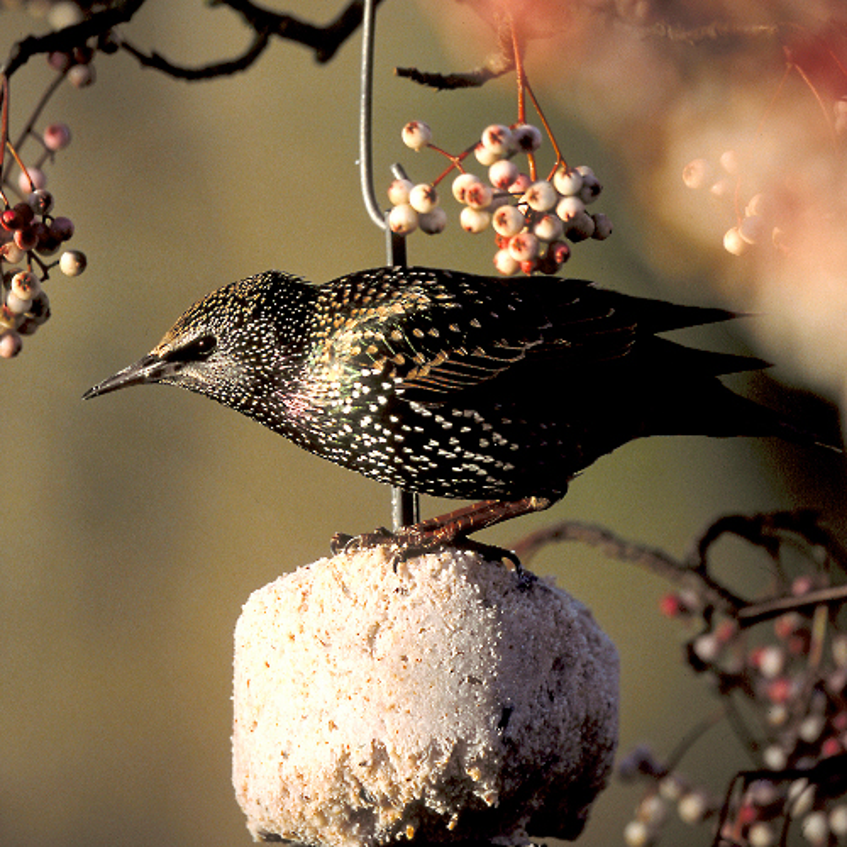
From one end to the other, the bird is roughly 0.20m.
To fit around the bird, the fingers should spread 0.07m.
The length of the berry cluster near (505, 200) is about 0.06m.
The depth of the berry cluster near (505, 200) is 0.44m.
